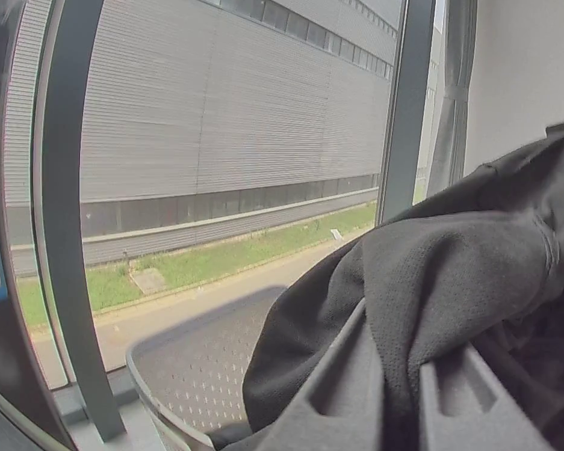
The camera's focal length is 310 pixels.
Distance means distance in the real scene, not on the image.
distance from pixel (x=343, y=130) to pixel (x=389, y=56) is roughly 0.50 metres
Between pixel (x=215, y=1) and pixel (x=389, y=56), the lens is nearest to pixel (x=215, y=1).
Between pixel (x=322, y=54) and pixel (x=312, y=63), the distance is 0.07 metres.
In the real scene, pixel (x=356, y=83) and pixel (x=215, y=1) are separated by 0.71 metres, point to point.
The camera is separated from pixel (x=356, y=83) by 1.22 metres.
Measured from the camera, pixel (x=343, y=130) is 1.26 metres away.
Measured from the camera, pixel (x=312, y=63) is 1.03 metres away.
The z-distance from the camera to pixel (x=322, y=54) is 1.04 metres.
